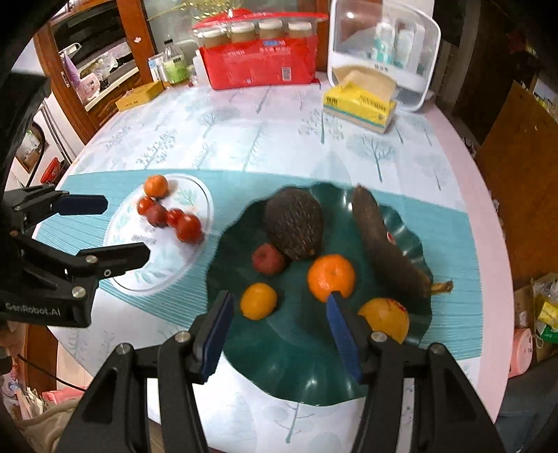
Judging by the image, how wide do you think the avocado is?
About 5.7 cm
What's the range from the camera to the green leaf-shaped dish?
About 16.7 cm
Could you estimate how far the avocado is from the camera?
About 19.3 cm
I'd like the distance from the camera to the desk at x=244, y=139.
About 34.4 cm
